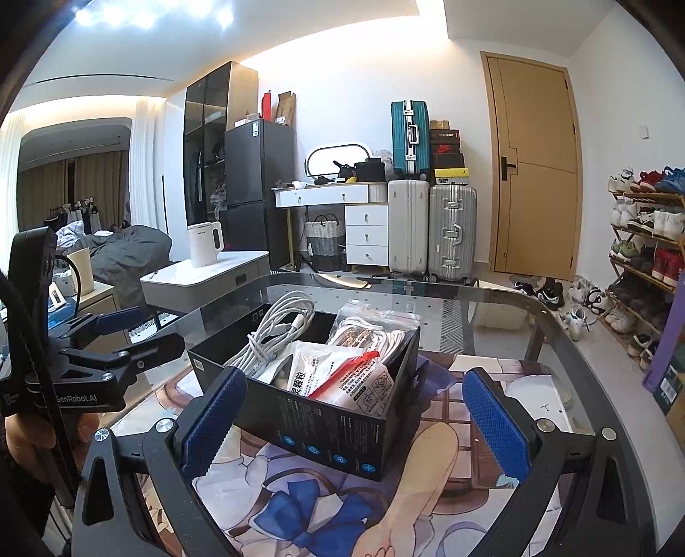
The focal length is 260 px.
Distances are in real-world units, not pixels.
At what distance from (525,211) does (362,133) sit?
5.334 feet

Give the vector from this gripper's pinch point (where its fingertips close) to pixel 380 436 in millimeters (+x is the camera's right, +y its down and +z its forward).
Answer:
(13, 44, 7)

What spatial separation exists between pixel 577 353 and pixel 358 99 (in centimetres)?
258.4

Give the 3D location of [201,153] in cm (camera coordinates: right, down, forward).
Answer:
(-168.7, -157.4, 220.7)

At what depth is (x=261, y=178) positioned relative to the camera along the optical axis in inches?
79.74

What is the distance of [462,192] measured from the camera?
63.00 inches

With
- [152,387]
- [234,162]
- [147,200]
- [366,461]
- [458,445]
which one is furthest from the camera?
[147,200]

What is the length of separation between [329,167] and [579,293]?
2.338m

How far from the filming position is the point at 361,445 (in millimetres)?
146

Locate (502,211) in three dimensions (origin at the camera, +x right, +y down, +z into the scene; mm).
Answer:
(1289, -753, 1961)

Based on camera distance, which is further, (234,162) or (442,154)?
(234,162)

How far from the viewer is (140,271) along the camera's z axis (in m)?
1.297

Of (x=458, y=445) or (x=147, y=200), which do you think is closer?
(x=458, y=445)

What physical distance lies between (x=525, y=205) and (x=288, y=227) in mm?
2188

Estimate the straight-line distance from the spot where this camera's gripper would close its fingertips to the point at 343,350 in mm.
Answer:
78

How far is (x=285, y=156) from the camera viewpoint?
2.222 meters

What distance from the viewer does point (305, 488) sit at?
0.152 metres

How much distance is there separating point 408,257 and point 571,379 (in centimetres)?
174.6

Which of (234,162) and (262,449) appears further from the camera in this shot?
(234,162)

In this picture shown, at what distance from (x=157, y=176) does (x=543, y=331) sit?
3.948 metres

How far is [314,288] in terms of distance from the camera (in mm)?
590

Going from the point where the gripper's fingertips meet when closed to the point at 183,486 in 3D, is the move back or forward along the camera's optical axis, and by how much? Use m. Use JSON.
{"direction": "back", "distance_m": 0.091}

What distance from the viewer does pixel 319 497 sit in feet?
0.474

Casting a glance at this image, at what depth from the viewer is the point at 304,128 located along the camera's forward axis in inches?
87.22

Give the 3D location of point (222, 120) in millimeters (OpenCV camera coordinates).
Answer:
(-1383, -1838, 2023)

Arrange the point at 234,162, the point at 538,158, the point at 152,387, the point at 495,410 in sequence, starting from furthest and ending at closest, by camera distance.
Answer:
the point at 234,162, the point at 538,158, the point at 152,387, the point at 495,410

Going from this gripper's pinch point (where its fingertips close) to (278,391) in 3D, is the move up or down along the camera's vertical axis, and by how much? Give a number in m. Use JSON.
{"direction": "down", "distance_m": 0.023}
